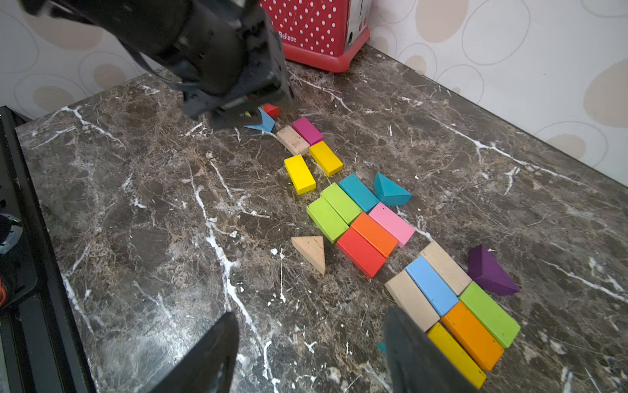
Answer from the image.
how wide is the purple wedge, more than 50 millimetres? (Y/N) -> N
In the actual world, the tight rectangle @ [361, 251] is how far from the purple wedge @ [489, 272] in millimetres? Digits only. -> 150
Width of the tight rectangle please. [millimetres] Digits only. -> 32
